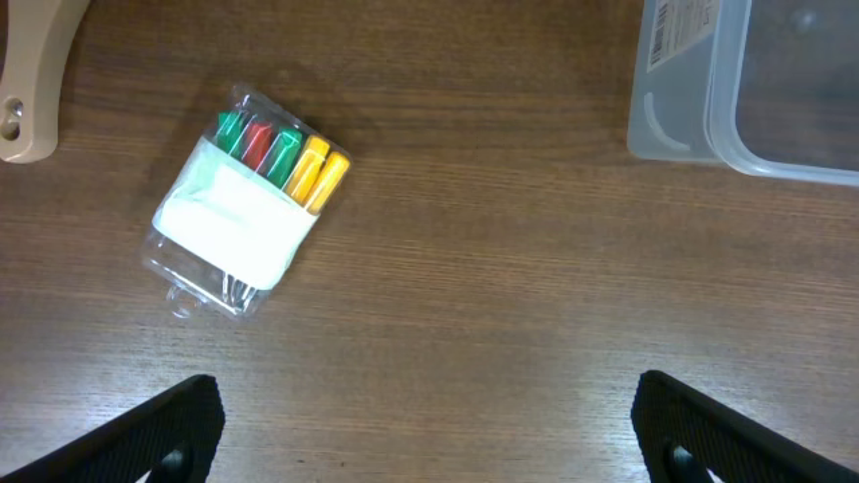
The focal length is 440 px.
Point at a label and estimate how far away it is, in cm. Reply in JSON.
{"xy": [678, 31], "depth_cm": 19.5}
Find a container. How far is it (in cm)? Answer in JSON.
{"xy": [261, 176], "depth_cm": 21.9}
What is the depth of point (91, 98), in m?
0.242
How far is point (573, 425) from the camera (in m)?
0.264
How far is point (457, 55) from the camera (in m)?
0.237
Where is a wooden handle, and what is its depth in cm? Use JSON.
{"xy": [43, 19], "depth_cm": 22.1}
